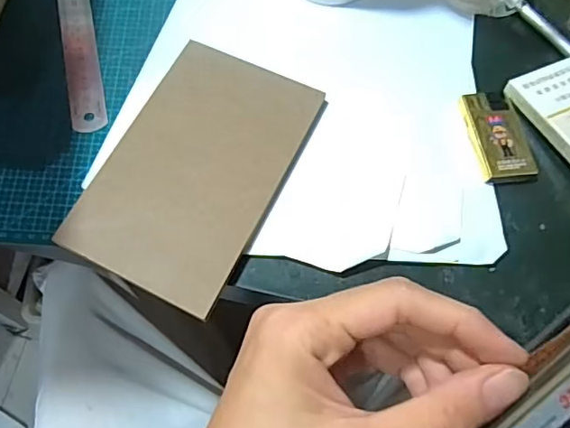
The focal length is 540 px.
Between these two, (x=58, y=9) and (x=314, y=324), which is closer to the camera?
(x=314, y=324)

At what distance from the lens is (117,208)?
13.43 inches

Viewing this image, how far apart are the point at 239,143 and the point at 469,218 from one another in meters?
0.16

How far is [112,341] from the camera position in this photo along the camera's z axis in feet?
1.79

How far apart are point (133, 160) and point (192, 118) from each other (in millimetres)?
54

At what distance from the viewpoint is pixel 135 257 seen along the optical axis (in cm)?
33.1

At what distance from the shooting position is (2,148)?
14.41 inches

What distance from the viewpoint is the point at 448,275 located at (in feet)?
1.20

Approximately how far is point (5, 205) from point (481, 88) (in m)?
0.36

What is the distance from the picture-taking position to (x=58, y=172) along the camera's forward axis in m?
0.36

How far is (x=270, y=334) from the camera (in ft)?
0.65

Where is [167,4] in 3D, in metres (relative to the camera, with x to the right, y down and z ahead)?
(-0.100, -0.174, 0.433)

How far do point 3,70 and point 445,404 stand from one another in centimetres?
37.8

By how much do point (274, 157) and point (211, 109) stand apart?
0.195 ft

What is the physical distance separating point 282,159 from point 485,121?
0.15 metres

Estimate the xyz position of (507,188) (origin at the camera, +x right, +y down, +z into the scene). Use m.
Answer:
(0.148, -0.018, 0.394)

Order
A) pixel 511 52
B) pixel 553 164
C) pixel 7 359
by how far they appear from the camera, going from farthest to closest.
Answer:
pixel 7 359, pixel 511 52, pixel 553 164

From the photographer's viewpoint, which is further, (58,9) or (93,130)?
(58,9)

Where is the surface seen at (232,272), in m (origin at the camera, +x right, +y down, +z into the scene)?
(-0.036, 0.037, 0.343)

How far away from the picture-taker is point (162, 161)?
14.19 inches

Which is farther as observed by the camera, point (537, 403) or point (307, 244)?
point (307, 244)

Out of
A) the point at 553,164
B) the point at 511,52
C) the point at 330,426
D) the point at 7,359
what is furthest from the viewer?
the point at 7,359

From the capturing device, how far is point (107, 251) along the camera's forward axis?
331mm
